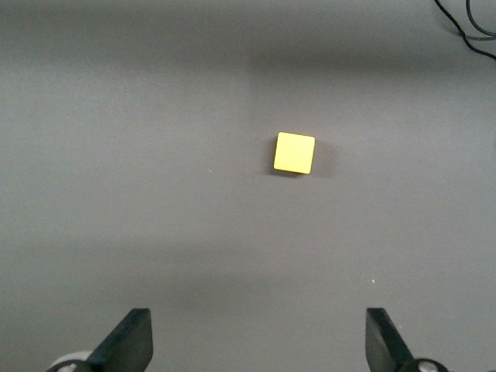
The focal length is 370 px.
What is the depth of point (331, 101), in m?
0.536
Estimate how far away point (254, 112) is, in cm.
54.1
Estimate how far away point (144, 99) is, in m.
0.546
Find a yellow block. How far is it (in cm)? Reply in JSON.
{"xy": [295, 148], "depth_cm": 49.6}
